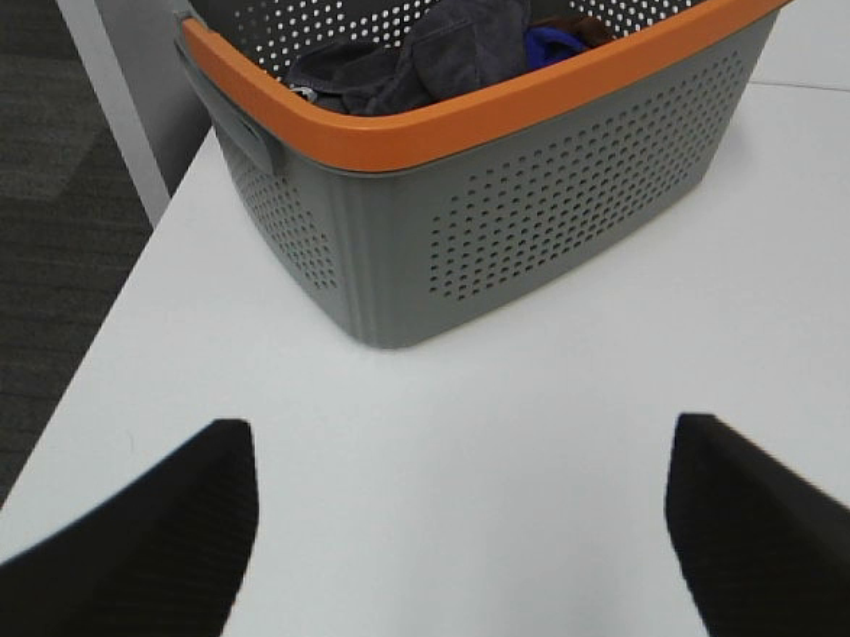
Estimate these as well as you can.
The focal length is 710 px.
The distance separating the dark charcoal-grey towel located at column 433, row 51 from the fingertips is 0.42 meters.
The distance separating the basket located at column 388, row 246 from the fingertips is 0.26 meters.
